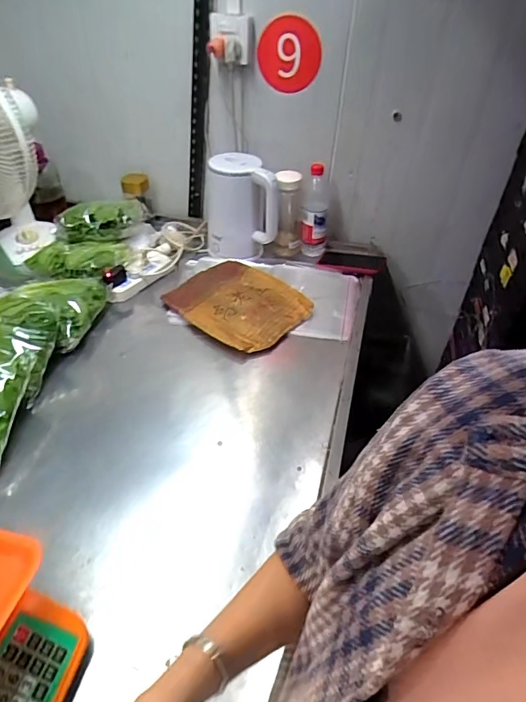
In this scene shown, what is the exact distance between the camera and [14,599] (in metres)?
0.45

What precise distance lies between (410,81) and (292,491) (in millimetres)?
880

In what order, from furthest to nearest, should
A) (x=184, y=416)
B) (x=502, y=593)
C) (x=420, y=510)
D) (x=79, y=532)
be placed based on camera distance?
1. (x=184, y=416)
2. (x=79, y=532)
3. (x=420, y=510)
4. (x=502, y=593)

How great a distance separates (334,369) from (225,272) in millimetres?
383

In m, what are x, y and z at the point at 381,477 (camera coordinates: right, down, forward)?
(0.072, 0.077, 0.272)

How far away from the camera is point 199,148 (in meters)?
1.11

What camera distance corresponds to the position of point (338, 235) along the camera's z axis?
1147 mm

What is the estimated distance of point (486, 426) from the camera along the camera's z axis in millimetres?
203

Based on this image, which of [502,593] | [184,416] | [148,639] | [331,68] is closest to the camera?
[502,593]

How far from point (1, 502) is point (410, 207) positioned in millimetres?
1066

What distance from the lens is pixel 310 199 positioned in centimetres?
107.5

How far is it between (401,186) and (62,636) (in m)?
1.09

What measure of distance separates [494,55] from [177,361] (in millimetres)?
904

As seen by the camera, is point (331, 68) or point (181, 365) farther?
point (331, 68)

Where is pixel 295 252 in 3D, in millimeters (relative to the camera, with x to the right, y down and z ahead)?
(83, -250, 1143)

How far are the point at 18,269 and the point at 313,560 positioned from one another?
3.109 feet

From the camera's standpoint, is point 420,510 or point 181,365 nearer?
point 420,510

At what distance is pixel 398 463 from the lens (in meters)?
0.27

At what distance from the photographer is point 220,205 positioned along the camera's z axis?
103.7cm

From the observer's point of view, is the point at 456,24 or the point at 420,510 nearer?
the point at 420,510

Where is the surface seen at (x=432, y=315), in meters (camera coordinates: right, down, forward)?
(0.489, -0.103, 1.293)

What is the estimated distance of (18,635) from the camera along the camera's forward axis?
0.46 meters

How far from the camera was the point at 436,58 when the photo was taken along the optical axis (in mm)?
928
